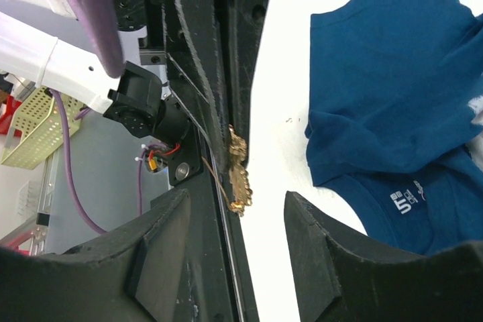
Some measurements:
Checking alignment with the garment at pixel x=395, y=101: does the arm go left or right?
Right
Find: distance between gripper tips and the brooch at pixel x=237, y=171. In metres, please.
0.013 metres
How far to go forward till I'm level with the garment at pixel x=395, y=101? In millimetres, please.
170 millimetres
